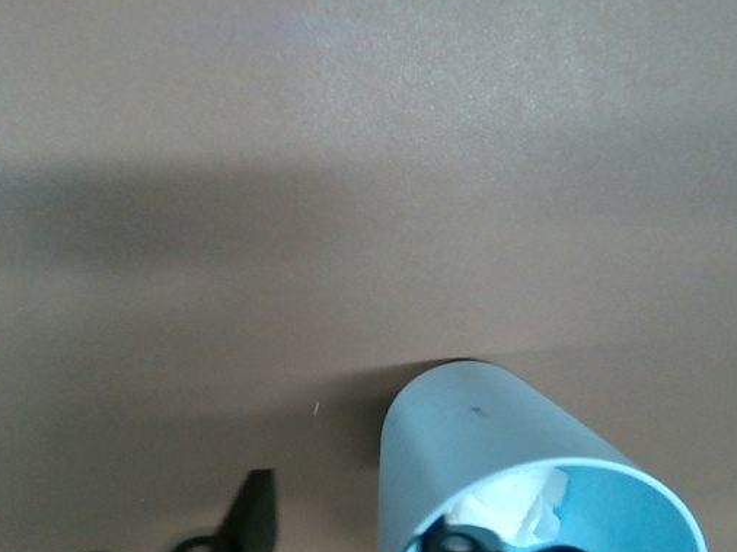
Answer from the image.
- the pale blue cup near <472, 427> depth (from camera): 0.14 m
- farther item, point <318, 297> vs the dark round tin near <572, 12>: no dark round tin visible
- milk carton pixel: no milk carton in this image
